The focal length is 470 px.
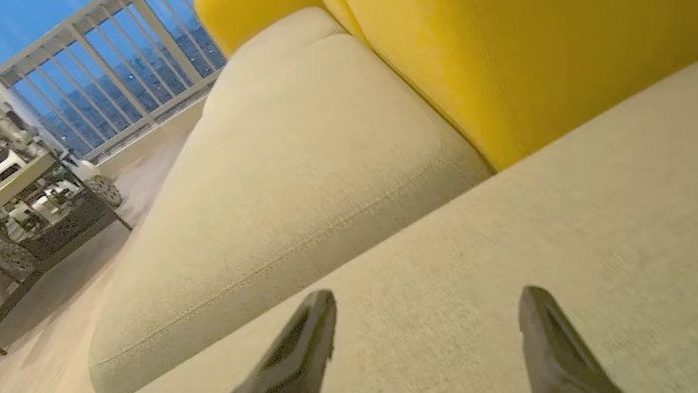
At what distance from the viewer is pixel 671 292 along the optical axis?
20.8 cm

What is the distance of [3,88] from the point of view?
10.930 feet

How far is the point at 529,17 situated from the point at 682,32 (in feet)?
0.47

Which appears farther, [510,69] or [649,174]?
[510,69]

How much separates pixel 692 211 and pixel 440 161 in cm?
30.7

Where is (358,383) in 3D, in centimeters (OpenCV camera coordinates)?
(0.6, 11.1, 27.7)

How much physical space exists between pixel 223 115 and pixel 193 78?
2390mm

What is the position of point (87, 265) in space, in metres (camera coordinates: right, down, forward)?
(-1.118, 0.300, 2.194)

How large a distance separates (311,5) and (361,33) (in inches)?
47.24

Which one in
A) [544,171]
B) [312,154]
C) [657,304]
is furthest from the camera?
[312,154]

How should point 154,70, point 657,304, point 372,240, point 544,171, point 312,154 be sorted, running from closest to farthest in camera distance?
point 657,304
point 544,171
point 372,240
point 312,154
point 154,70

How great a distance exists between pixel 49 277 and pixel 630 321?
2645mm

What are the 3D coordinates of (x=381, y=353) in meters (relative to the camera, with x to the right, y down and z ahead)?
(0.020, 0.097, 0.287)

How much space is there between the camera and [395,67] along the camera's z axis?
883 mm

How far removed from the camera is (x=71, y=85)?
3.43 m

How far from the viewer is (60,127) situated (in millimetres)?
3551

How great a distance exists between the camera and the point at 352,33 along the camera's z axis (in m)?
1.36

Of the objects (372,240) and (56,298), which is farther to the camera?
(56,298)

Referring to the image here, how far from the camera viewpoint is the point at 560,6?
375 millimetres

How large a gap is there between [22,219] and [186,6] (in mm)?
1608

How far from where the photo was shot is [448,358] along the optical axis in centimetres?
25.5

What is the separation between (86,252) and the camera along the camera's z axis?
234.4 cm

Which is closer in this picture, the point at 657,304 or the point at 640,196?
the point at 657,304
